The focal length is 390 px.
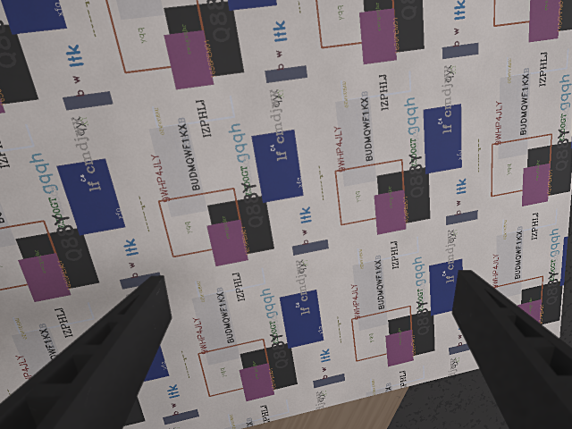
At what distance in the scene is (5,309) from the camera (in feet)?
0.551

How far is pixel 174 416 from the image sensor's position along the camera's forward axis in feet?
0.637

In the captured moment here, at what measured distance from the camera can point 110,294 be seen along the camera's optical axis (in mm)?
172

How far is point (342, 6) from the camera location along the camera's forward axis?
0.496 ft

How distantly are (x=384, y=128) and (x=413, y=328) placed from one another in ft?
0.343

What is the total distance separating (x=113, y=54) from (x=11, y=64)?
3.5 centimetres

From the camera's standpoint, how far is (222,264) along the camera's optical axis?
0.574 feet

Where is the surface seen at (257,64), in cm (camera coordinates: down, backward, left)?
(-5.9, -15.3, 1.1)

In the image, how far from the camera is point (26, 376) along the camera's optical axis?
0.583 feet

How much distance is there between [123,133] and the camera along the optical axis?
0.506 feet

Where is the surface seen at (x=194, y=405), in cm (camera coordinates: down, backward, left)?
(9.4, -19.4, 4.5)

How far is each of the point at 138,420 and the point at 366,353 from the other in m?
0.117

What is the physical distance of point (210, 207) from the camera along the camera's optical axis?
0.548ft

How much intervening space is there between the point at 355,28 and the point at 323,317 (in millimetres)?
131

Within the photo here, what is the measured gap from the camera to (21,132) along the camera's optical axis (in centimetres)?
15.0

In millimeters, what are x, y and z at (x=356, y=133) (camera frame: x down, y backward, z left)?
(-35, -166, -30)

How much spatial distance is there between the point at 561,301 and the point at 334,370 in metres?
0.132
